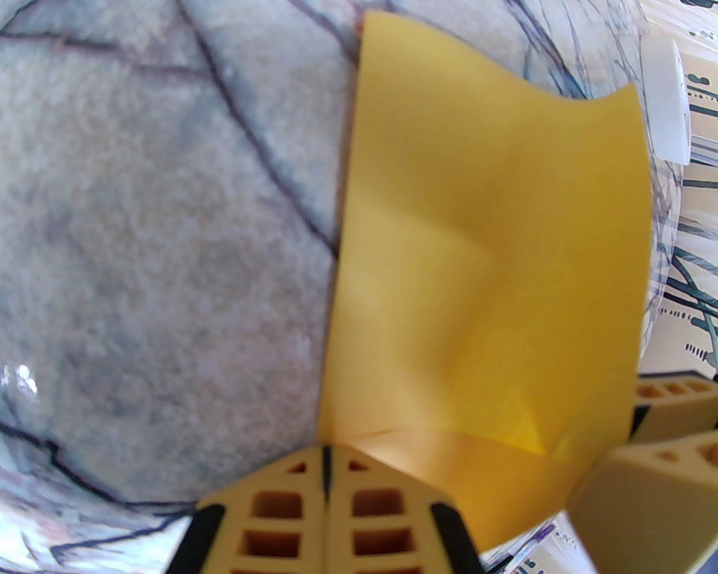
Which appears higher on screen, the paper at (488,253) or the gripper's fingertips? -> The paper at (488,253) is higher in the photo.
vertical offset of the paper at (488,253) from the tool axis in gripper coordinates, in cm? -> Go 4.7 centimeters up.
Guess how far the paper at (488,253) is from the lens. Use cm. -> Close to 8.9 centimeters.
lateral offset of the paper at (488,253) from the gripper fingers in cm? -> Something like 4.8 centimeters to the right.
